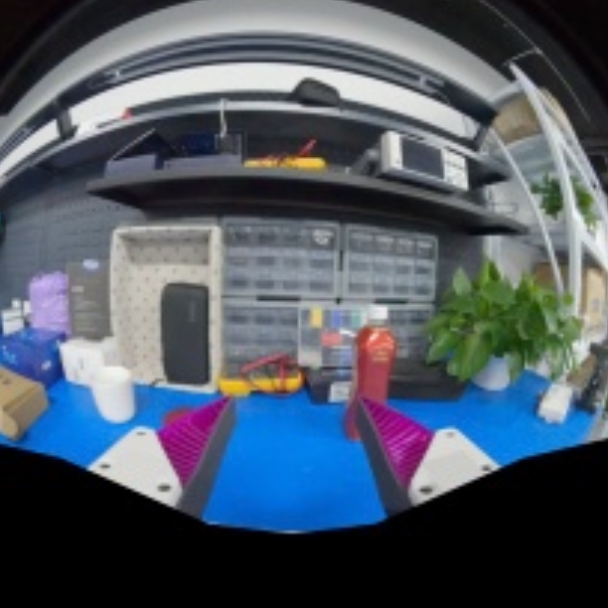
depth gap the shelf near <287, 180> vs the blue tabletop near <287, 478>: 16 centimeters
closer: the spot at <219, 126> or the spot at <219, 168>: The spot at <219, 168>
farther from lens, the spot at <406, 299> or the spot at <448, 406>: The spot at <406, 299>
